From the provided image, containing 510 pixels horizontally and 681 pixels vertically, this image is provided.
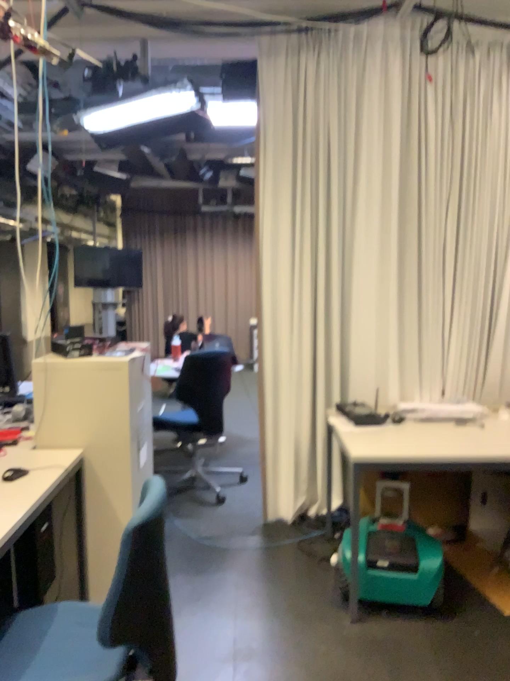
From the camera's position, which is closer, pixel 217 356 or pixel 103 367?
pixel 103 367

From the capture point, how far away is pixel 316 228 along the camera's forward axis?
10.6ft

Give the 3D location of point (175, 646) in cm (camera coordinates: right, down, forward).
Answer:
(-32, 122, 226)

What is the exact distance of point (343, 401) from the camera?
11.0 ft

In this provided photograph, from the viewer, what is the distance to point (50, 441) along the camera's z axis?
99.3 inches

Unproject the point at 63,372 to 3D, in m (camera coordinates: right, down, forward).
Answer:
(-0.84, 0.15, 2.48)

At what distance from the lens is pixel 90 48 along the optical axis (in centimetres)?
304

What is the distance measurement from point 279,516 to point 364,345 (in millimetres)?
1126

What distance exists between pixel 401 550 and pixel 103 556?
136 cm

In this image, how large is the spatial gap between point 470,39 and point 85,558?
3.27 meters

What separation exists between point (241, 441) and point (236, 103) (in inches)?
107

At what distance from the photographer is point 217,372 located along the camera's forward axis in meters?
3.81

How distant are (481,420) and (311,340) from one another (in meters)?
1.00

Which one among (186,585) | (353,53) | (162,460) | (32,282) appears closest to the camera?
(32,282)

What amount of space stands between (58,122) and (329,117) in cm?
147

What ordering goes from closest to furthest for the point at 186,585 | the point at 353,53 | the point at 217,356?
the point at 186,585, the point at 353,53, the point at 217,356

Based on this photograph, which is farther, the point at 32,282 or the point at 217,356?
the point at 217,356

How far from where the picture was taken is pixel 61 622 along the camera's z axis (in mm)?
1728

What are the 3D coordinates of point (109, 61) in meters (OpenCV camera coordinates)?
(-0.80, -1.51, 3.12)

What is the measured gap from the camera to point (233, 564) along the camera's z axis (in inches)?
115

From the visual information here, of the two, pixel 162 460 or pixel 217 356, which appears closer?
pixel 217 356

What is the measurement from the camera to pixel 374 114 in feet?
10.3

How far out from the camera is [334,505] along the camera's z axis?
11.2 ft
